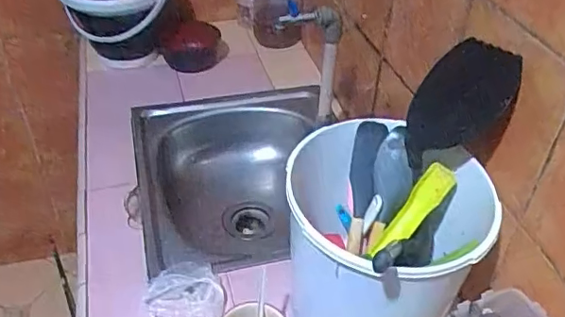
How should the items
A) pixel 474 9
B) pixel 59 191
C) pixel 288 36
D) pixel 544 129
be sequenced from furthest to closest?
pixel 59 191, pixel 288 36, pixel 474 9, pixel 544 129

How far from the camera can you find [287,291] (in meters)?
0.819

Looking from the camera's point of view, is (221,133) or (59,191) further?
(59,191)

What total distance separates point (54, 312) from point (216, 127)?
3.340ft

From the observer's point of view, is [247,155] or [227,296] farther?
[247,155]

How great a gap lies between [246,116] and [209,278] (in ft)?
1.536

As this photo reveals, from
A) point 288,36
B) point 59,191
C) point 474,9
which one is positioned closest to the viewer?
point 474,9

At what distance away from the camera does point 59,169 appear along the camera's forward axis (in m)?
1.685

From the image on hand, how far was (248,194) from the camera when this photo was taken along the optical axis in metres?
1.217

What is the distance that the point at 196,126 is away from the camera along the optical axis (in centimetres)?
119.1

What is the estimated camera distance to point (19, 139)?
1621 millimetres

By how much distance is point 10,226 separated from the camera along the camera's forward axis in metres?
1.813

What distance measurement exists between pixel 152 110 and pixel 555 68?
32.89 inches

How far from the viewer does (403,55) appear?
39.10 inches

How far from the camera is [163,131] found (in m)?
1.187

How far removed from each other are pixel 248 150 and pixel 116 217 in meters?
0.357

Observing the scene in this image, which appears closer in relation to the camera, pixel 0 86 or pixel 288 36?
pixel 288 36

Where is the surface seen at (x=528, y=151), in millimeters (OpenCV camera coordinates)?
(278, -8, 623)

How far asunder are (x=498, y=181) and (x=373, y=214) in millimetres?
156

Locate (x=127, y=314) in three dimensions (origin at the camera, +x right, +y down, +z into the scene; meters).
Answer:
(-0.238, 0.240, 0.844)

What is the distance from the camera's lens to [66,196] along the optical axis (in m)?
1.767

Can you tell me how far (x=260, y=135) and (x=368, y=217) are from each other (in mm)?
548

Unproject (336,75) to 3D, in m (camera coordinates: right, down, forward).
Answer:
(0.113, -0.172, 1.148)
